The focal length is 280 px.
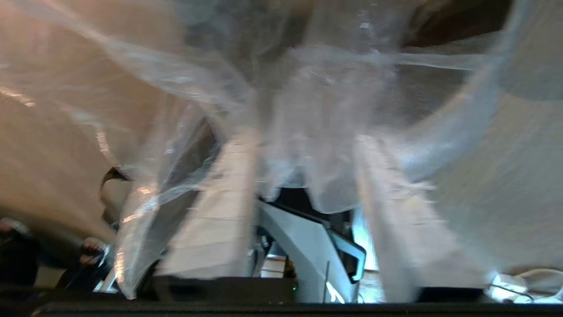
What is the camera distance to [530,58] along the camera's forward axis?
0.426 meters

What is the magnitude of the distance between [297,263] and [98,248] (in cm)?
129.8

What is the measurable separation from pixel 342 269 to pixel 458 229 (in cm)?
43.2

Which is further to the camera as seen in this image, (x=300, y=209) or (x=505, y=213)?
(x=505, y=213)

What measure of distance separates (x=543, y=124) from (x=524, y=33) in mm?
202

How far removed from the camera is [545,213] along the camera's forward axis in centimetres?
67.0

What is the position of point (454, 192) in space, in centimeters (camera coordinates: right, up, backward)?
(41.5, -7.9, -68.2)

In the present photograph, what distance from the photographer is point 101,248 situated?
54.35 inches

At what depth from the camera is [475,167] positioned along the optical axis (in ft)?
2.007

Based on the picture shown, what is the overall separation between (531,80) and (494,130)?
0.361 feet

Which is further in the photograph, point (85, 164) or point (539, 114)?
point (85, 164)

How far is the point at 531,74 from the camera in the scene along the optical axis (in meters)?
0.444

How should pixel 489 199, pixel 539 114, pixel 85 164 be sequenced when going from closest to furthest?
pixel 539 114 → pixel 489 199 → pixel 85 164

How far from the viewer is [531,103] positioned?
48.2cm

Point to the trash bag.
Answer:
(308, 115)

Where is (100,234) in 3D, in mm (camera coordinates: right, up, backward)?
(-825, -341, -1271)

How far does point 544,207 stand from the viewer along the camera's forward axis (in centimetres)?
65.6

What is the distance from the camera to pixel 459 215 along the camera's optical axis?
2.421ft
